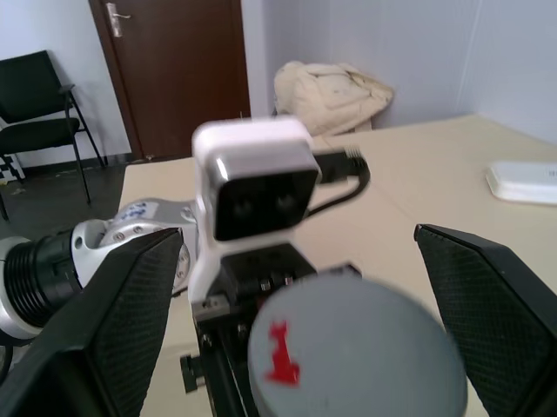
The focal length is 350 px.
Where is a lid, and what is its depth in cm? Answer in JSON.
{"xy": [352, 348], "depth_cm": 7.1}
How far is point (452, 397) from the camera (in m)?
0.065
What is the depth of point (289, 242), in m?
0.161
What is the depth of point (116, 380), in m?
0.061
